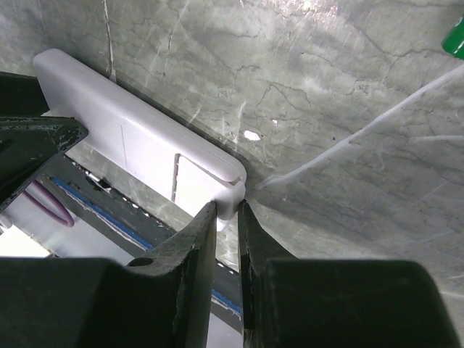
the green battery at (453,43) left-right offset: Right by 5.7 cm
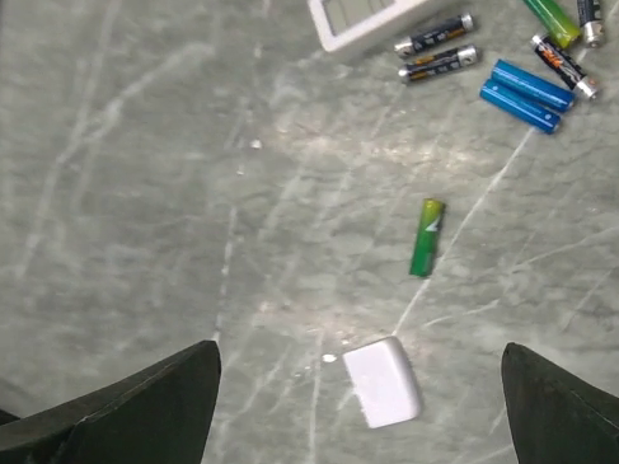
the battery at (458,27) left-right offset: Right by 4.7 cm
